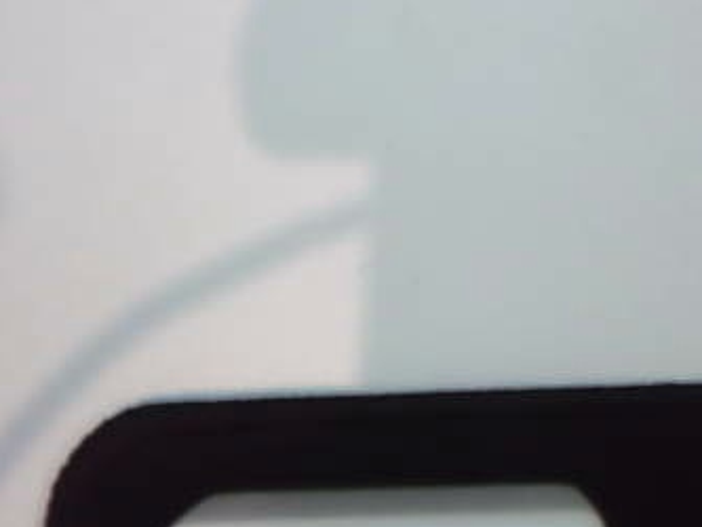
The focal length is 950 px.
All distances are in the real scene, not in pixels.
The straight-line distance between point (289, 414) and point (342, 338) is one centimetre.
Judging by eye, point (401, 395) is twelve centimetres from the camera.
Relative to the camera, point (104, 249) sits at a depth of twelve centimetres.
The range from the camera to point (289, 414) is twelve centimetres.
